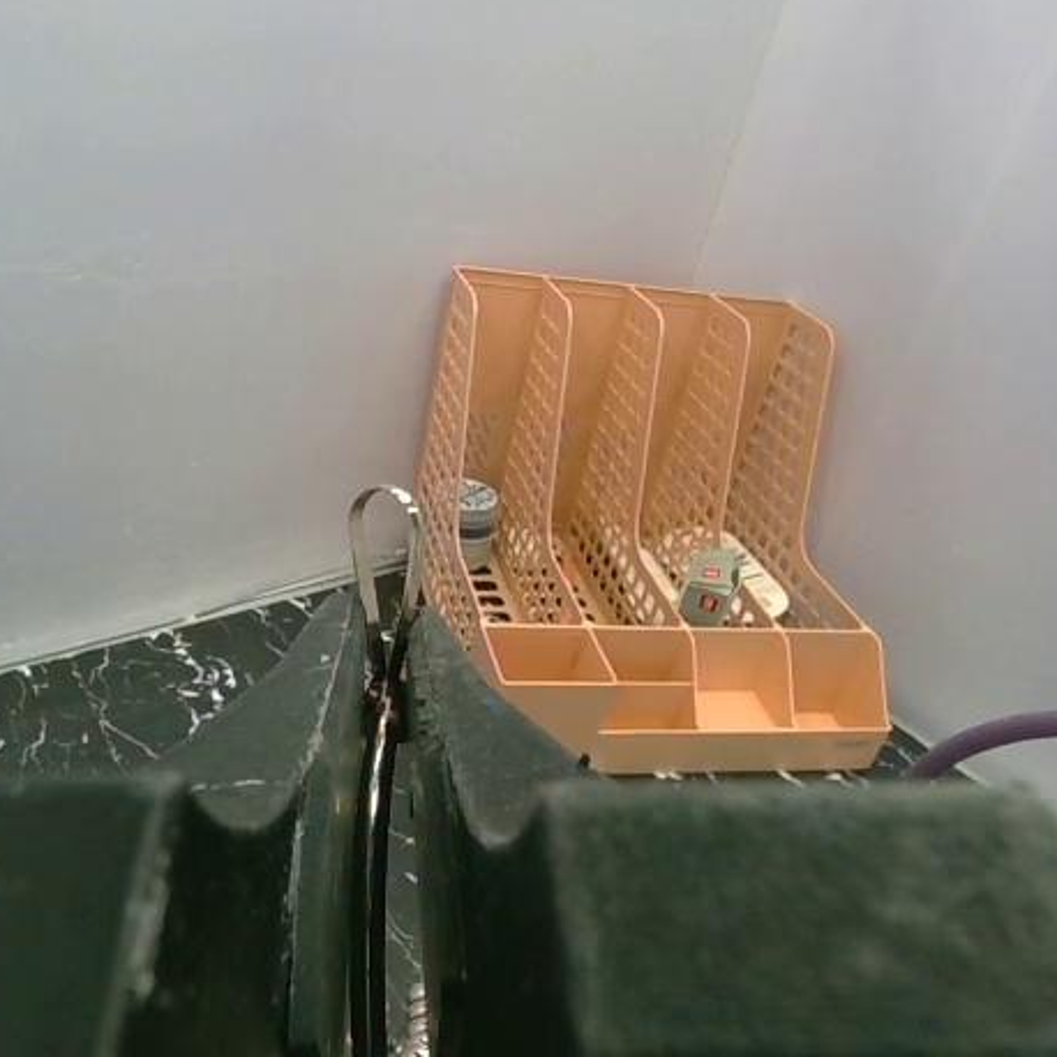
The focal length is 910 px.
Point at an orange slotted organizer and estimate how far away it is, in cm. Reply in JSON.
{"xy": [635, 421], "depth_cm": 78.9}
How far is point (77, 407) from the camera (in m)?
0.644
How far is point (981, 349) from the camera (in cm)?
69.6
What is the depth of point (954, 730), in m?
0.781
